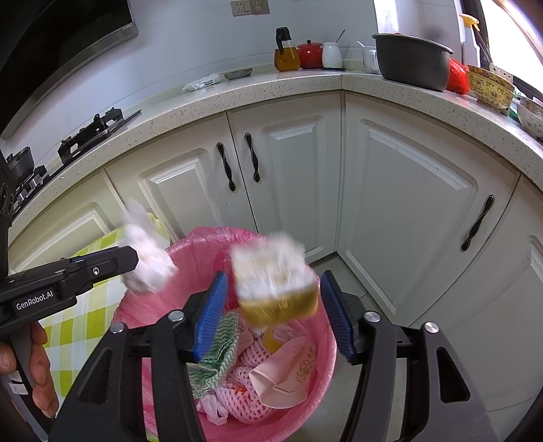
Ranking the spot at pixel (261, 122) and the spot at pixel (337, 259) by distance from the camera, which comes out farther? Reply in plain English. Ranking the spot at pixel (261, 122) and the spot at pixel (337, 259) by depth, the farther comes out as the spot at pixel (337, 259).
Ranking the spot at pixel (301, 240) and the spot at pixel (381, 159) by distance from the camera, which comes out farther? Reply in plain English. Ranking the spot at pixel (301, 240) and the spot at pixel (381, 159) by depth, the farther comes out as the spot at pixel (301, 240).
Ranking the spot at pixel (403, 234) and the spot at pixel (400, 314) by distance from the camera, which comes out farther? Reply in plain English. Ranking the spot at pixel (403, 234) and the spot at pixel (400, 314) by depth, the farther comes out as the spot at pixel (400, 314).
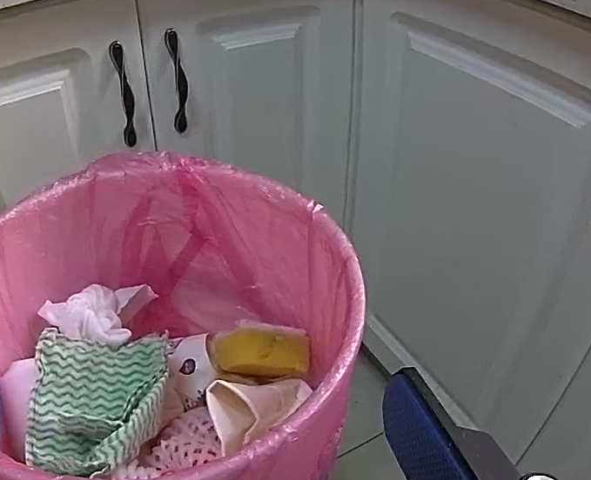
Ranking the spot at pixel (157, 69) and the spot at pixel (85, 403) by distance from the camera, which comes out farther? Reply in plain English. Ranking the spot at pixel (157, 69) and the spot at pixel (85, 403) by depth, the farther comes out as the spot at pixel (157, 69).
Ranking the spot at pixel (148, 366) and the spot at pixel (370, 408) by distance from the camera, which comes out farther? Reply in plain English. Ranking the spot at pixel (148, 366) and the spot at pixel (370, 408) by depth, the farther comes out as the spot at pixel (370, 408).
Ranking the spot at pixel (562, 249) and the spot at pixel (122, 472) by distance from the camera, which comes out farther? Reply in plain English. Ranking the spot at pixel (562, 249) and the spot at pixel (122, 472) by depth, the farther comes out as the spot at pixel (562, 249).
